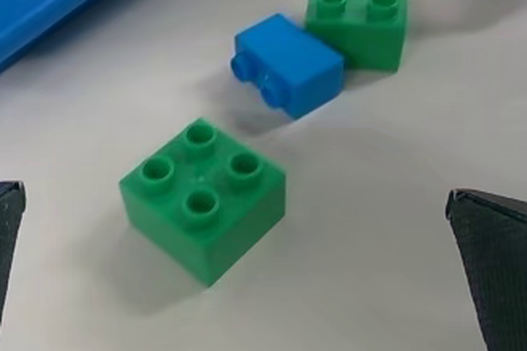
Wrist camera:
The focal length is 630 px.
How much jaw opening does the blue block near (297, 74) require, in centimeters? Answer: Approx. 3.6 cm.
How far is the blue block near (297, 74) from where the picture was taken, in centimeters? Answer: Approx. 19.3 cm.
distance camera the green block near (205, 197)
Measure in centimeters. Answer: Approx. 15.8 cm.
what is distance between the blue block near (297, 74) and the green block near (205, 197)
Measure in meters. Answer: Approx. 0.058 m.
